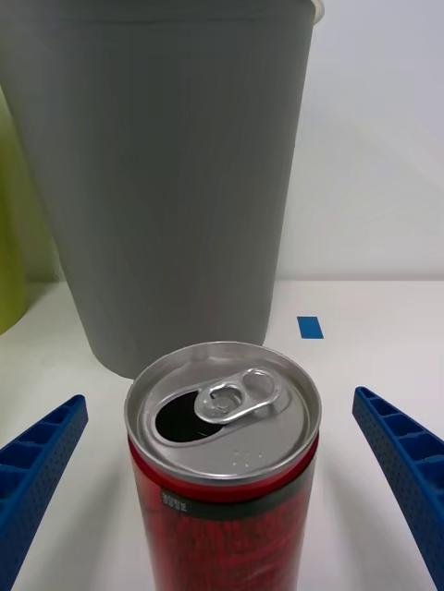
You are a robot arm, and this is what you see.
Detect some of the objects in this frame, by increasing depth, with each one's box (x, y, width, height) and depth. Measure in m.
- red soda can: [125, 342, 196, 249]; 0.089 m
- gray trash bin: [0, 0, 322, 377]; 0.177 m
- blue tape piece: [297, 317, 27, 22]; 0.329 m

